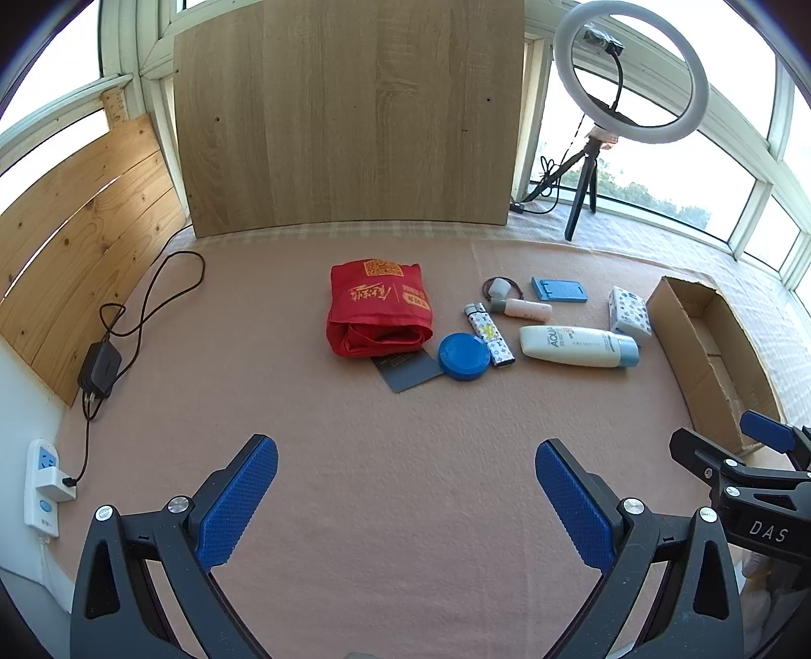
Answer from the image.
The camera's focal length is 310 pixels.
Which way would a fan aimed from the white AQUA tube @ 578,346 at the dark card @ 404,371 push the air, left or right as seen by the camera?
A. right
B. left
B.
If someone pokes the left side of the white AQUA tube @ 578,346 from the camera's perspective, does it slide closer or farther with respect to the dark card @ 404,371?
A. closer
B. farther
B.
